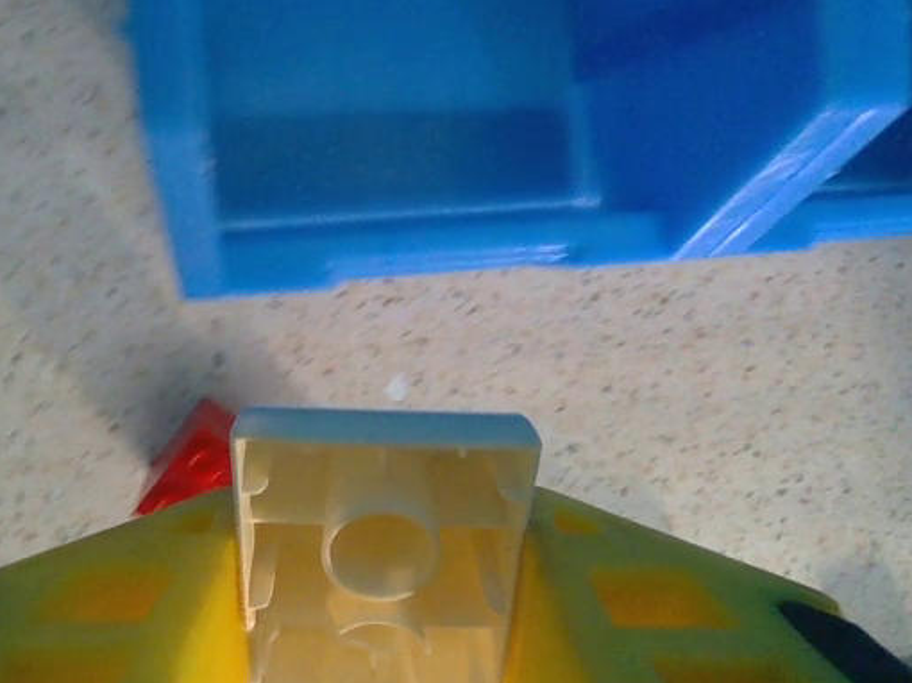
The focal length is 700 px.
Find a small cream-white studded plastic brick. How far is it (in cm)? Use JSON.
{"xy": [381, 521], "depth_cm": 7.4}
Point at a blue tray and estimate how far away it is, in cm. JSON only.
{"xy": [422, 56], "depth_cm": 24.1}
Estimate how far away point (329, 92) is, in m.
0.24
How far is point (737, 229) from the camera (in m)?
0.19
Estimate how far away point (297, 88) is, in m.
0.23
